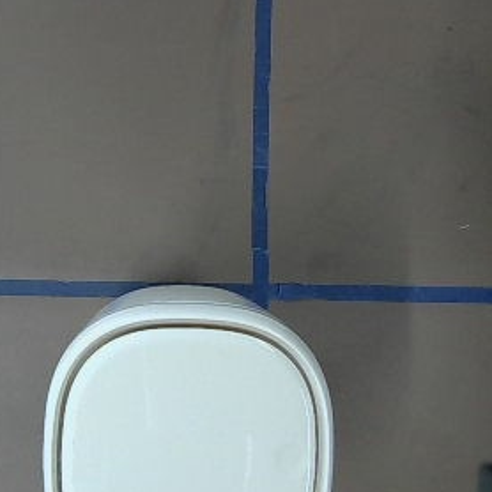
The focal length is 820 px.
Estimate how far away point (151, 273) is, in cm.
50.2
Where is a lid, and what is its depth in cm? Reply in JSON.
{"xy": [186, 432], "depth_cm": 37.3}
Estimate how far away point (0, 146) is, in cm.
50.1
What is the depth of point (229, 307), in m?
0.383
